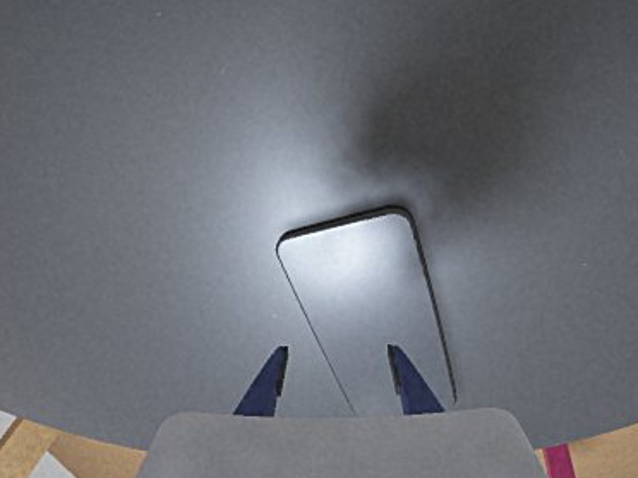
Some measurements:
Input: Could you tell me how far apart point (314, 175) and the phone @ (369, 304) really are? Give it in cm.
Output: 7.1 cm
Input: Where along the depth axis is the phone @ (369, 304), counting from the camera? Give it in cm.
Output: 19.2 cm
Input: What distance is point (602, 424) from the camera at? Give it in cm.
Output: 21.6 cm
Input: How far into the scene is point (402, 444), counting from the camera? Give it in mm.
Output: 70 mm
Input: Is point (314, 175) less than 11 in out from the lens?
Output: yep
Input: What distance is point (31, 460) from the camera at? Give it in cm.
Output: 132.8 cm
